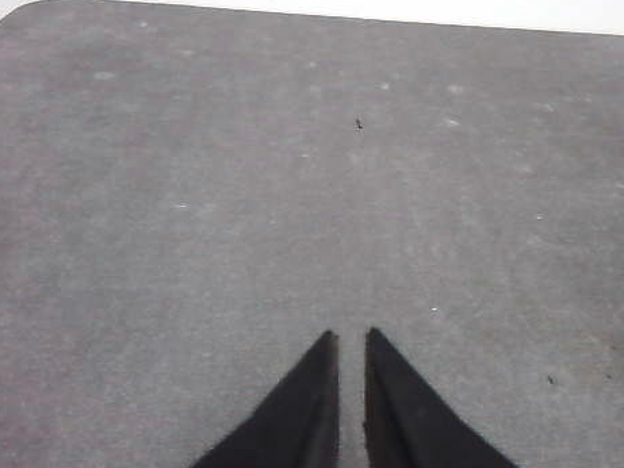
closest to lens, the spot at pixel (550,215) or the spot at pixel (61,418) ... The spot at pixel (61,418).
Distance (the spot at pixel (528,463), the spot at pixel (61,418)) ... 18.2 centimeters.
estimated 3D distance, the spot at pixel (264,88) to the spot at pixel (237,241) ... 21.8 centimeters.
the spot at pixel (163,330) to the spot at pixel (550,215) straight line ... 24.5 centimeters.
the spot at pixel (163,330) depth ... 29.1 centimeters.
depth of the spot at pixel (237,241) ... 34.8 centimeters.
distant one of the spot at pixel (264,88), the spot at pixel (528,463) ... The spot at pixel (264,88).
